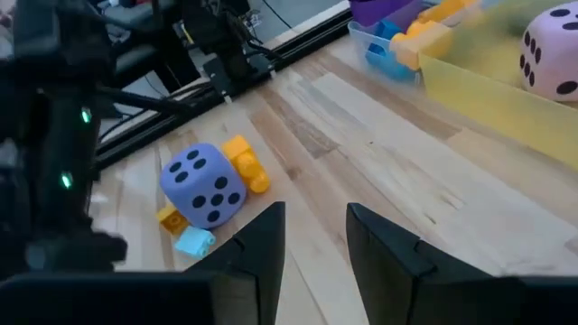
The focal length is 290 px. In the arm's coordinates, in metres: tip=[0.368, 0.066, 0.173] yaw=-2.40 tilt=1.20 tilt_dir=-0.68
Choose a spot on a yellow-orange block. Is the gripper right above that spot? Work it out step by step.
Yellow-orange block: pixel (244, 162)
Spot straight below the gripper: below the picture
Offset right in the picture ~ -0.117 m
Offset up in the picture ~ 0.198 m
Picture right, in the arm's axes = (cos(yaw), sin(yaw)) = (cos(-2.40), sin(-2.40)) = (-0.737, -0.675)
Picture up, in the arm's axes = (-sin(yaw), cos(yaw)) = (0.675, -0.737)
Move = offset right * picture right + offset up * picture up = -0.117 * (-0.737, -0.675) + 0.198 * (0.675, -0.737) = (0.220, -0.067) m
New position = tip + move = (0.368, 0.066) + (0.220, -0.067) = (0.588, -0.001) m
Distance to move = sqrt(0.220**2 + (-0.067)**2) = 0.230 m
Lined up (within 0.02 m)? 0.230 >= 0.02, so no
